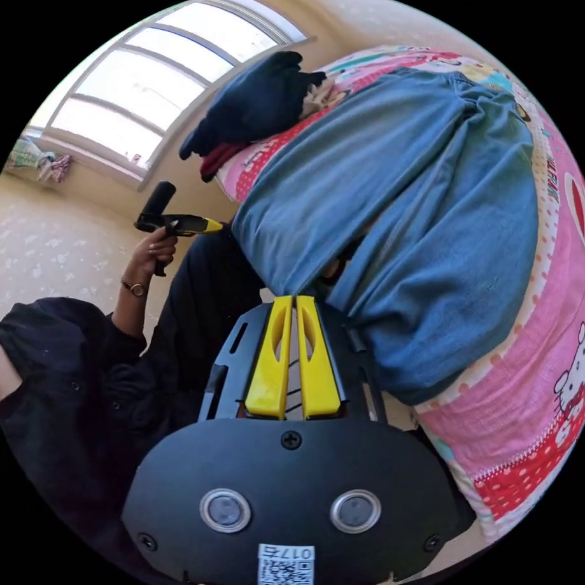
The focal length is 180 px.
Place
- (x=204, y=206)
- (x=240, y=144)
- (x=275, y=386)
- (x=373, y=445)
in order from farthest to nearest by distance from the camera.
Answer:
(x=204, y=206) > (x=240, y=144) > (x=275, y=386) > (x=373, y=445)

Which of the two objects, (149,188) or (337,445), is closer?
(337,445)

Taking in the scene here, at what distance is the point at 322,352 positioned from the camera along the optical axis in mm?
78

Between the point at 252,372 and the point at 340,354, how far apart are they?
0.132 ft

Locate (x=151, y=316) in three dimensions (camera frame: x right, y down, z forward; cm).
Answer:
(-70.6, 11.2, 71.7)

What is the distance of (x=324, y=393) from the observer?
0.061m

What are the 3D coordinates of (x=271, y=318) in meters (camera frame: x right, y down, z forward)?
(-0.012, 0.015, 0.099)

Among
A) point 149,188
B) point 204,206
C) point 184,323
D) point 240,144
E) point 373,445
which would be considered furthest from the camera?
point 204,206

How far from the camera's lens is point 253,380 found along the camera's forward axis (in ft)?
0.216

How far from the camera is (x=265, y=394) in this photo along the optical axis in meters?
0.061

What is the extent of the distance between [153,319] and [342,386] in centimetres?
98.7

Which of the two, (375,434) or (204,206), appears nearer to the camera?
(375,434)

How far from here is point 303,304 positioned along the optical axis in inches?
4.43

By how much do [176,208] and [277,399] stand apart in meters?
1.662

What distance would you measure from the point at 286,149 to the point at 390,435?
0.352 metres

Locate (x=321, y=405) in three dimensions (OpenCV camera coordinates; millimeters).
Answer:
(11, 41, 57)

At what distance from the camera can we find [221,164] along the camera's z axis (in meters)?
0.510

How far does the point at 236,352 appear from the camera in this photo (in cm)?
7.7

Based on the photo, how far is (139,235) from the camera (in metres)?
0.996

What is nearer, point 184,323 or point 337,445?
point 337,445

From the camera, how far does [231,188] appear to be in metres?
0.422

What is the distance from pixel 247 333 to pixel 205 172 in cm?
71.6
